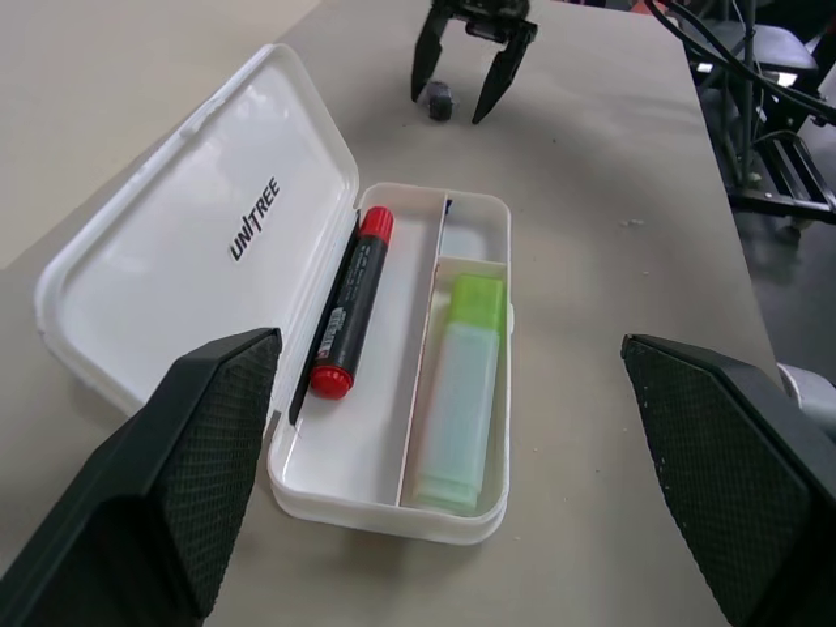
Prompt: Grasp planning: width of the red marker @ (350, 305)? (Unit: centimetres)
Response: 1.7 centimetres, roughly.

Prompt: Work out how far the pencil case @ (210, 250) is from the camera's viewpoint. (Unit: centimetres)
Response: That's 18.2 centimetres.

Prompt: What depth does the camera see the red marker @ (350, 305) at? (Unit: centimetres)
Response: 22.8 centimetres, roughly.

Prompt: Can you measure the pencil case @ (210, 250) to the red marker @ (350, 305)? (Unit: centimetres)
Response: The distance is about 6.7 centimetres.

